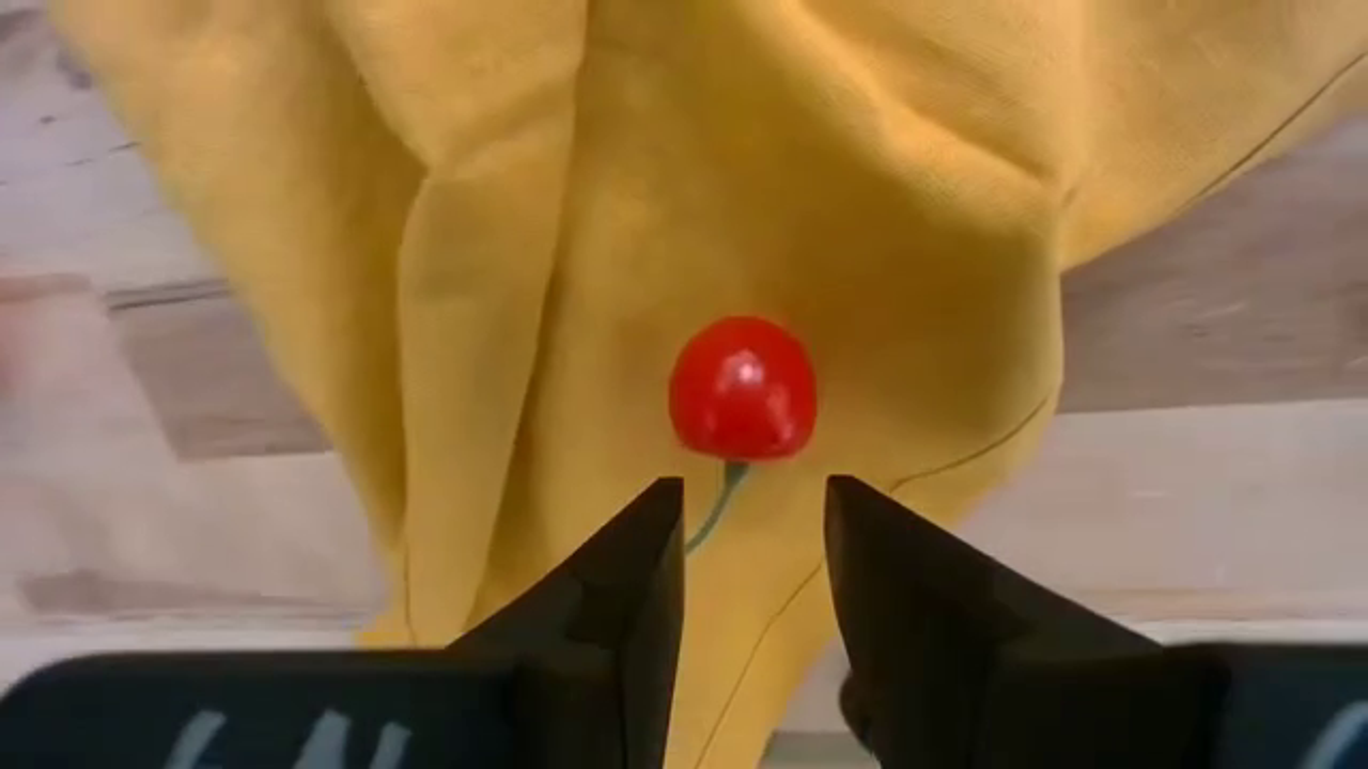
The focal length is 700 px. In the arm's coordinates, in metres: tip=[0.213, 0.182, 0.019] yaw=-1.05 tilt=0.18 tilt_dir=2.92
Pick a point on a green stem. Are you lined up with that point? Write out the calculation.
Green stem: pixel (732, 481)
Going straight down, the gripper lands at: (767, 471)
Gap right in the picture ~ -0.006 m
Gap up in the picture ~ -0.011 m
Picture right, in the arm's axes = (cos(yaw), sin(yaw)) = (cos(-1.05), sin(-1.05)) = (0.498, -0.867)
Picture up, in the arm's axes = (-sin(yaw), cos(yaw)) = (0.867, 0.498)
Move = gap right * picture right + gap up * picture up = -0.006 * (0.498, -0.867) + (-0.011) * (0.867, 0.498) = (-0.013, 0.000) m
Goal = tip + move = (0.213, 0.182) + (-0.013, 0.000) = (0.200, 0.182) m
Distance to move = sqrt((-0.013)**2 + 0.000**2) = 0.013 m
Lined up (within 0.02 m)? 0.013 < 0.02, so yes
